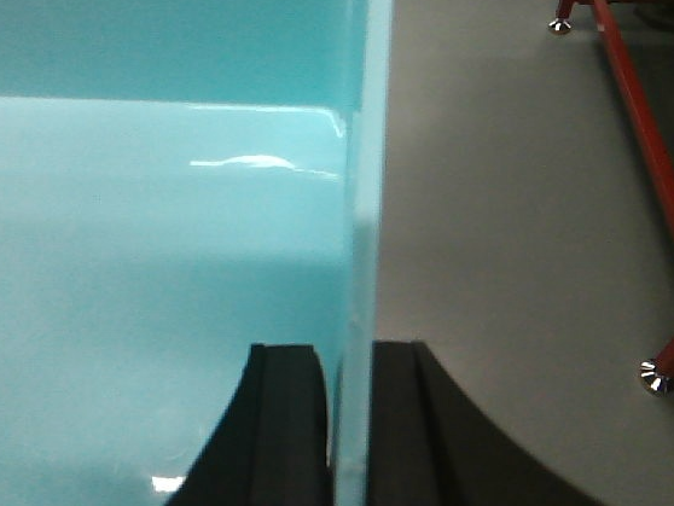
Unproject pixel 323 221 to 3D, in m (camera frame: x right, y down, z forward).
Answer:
(-0.005, -0.011, 0.216)

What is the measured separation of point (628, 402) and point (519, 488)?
4.446 ft

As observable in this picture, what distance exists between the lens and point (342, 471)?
0.283 ft

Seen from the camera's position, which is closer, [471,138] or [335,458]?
[335,458]

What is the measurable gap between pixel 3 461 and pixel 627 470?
1.24 metres

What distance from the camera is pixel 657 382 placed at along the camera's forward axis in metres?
1.27

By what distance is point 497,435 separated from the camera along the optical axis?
0.09 m

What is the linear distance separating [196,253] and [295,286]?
0.04 m

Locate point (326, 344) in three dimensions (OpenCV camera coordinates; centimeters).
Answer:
(-0.4, 3.4, 22.1)

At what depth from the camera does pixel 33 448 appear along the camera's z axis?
0.21 meters

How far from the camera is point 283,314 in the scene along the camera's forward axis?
0.705ft

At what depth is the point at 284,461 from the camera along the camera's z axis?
8.4cm

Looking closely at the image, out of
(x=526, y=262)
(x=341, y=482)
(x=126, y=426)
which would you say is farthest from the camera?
(x=526, y=262)

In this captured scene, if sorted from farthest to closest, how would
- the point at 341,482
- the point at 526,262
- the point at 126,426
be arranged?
the point at 526,262 → the point at 126,426 → the point at 341,482

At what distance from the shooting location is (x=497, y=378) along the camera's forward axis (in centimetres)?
131.2

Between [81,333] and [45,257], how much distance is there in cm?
3.0

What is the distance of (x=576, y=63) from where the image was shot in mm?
1954

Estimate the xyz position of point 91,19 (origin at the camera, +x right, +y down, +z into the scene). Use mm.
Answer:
(-88, -84, 212)

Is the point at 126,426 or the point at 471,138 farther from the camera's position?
the point at 471,138

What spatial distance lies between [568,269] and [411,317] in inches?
15.74

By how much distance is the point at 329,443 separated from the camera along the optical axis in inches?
3.64

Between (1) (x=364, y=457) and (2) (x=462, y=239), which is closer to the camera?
(1) (x=364, y=457)

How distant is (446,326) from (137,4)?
49.57 inches
